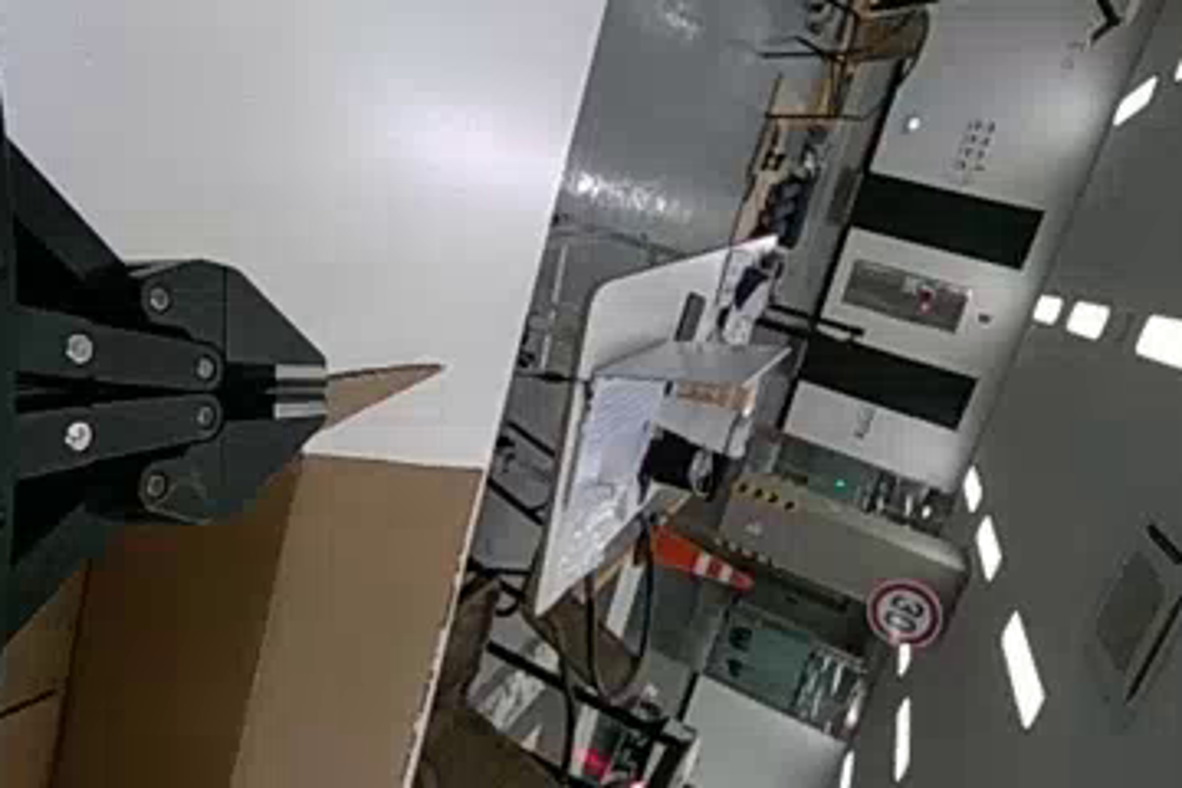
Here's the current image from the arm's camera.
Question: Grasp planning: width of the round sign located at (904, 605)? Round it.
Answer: 44 cm

